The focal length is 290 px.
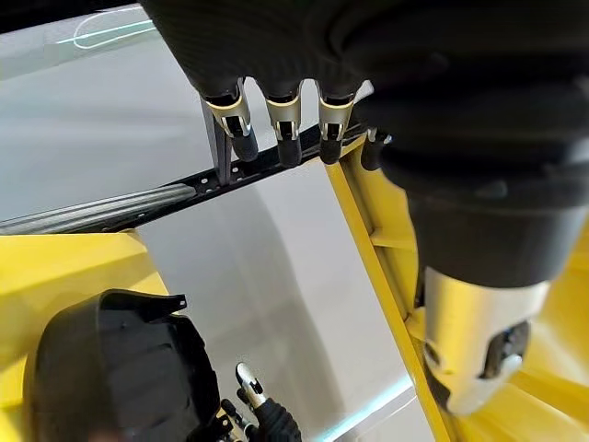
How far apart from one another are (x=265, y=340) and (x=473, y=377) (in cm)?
82.8

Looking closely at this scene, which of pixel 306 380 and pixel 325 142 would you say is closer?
pixel 325 142

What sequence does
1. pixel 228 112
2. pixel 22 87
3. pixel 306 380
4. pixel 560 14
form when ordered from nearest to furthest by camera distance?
pixel 560 14, pixel 228 112, pixel 22 87, pixel 306 380

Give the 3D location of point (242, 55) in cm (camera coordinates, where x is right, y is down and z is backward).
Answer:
(-1.5, -4.6, -7.4)

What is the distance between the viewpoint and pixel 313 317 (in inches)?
35.03

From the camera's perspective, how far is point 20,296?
18.7 cm

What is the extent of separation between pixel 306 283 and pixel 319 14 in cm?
84.2

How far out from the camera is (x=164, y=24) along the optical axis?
68mm

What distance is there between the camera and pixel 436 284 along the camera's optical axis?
0.217ft

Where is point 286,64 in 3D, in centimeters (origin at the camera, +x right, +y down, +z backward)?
(-0.4, -4.4, -7.4)

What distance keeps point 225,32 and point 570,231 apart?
0.082 m

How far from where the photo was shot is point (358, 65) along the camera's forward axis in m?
0.060

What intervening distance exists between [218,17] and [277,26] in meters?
0.013

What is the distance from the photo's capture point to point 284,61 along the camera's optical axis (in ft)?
0.239

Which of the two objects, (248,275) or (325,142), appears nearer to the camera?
(325,142)

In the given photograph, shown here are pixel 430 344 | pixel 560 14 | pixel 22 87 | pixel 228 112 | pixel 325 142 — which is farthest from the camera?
pixel 22 87

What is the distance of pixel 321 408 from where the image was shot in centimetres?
91.5

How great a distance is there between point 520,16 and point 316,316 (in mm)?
896

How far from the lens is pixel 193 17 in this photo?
0.064m

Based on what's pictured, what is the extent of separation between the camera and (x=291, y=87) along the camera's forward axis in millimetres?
118

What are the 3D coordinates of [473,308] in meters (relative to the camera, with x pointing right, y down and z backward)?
(0.037, 0.015, -0.062)

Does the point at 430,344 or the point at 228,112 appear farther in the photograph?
the point at 228,112

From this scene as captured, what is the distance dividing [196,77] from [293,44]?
4.0 centimetres
